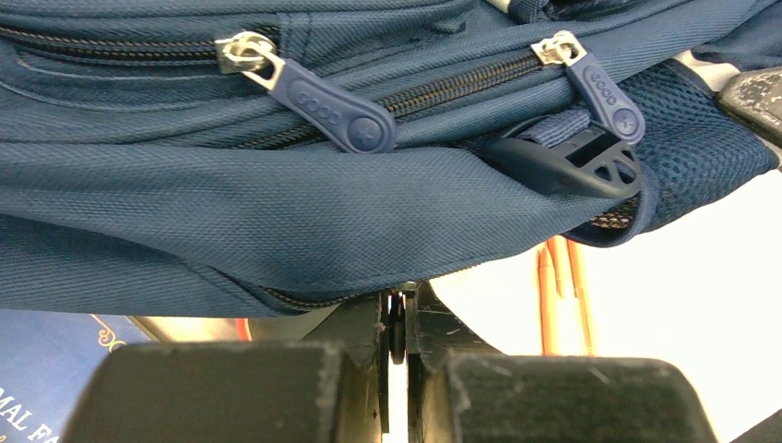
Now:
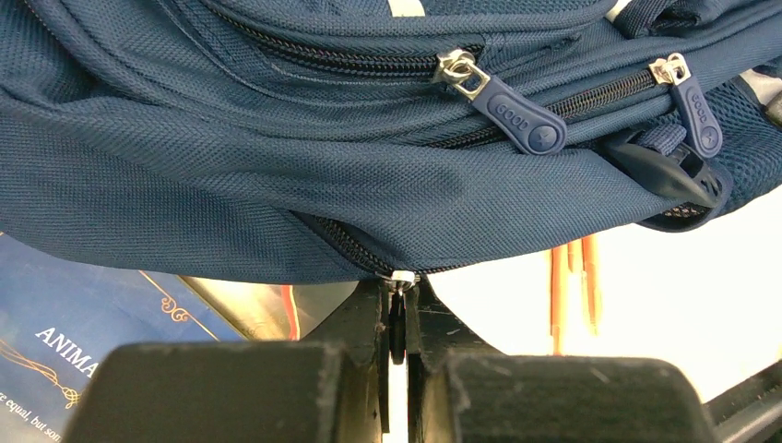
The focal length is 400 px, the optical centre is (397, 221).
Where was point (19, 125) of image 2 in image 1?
out of view
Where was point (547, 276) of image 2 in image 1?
[536, 303]
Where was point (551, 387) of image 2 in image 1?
on the gripper
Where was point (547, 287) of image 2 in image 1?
[535, 315]
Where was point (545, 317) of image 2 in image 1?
[536, 347]
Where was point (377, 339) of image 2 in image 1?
on the gripper
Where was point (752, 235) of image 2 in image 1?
[754, 255]
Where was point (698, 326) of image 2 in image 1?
[709, 353]
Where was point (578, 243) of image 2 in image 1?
[566, 267]
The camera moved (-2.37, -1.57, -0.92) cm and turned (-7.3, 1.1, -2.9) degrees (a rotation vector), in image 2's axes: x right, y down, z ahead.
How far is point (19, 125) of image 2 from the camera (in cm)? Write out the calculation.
Same point in image 1: out of view, so can't triangulate
Depth ≈ 9.0 cm
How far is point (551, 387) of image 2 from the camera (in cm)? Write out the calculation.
Same point in image 1: it moves with the camera, so can't triangulate
Depth ≈ 3.1 cm
